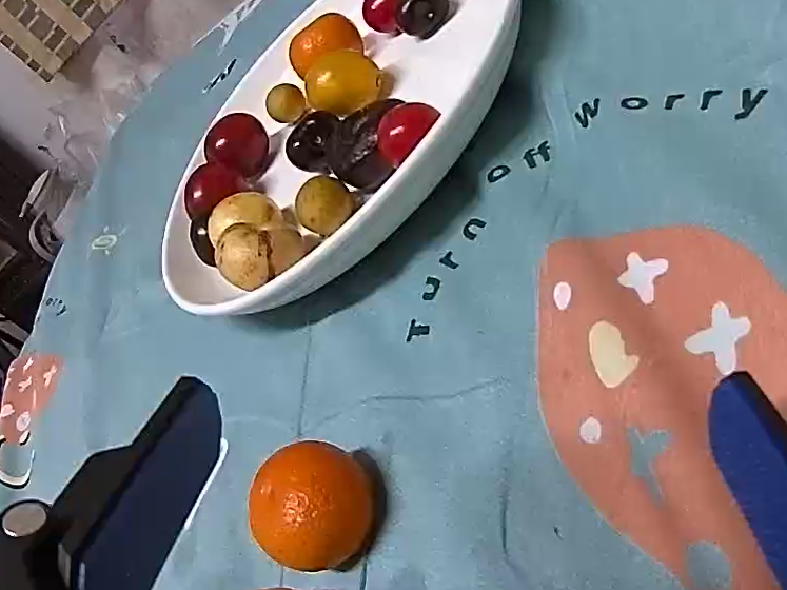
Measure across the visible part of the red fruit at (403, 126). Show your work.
Real size ≈ 2.6 cm
Opposite edges: (380, 154), (423, 103)
Apparent size = sqrt((423 - 380)^2 + (154 - 103)^2) = 67 px
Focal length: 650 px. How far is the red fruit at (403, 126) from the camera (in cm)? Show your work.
Depth = focal length * real size / apparent size = 650 * 2.6 / 67 = 25.2 cm
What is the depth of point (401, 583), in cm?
17.4
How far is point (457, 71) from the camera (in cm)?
31.3
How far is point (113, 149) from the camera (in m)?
0.713
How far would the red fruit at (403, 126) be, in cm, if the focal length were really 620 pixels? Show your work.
Depth = focal length * real size / apparent size = 620 * 2.6 / 67 = 24.1 cm
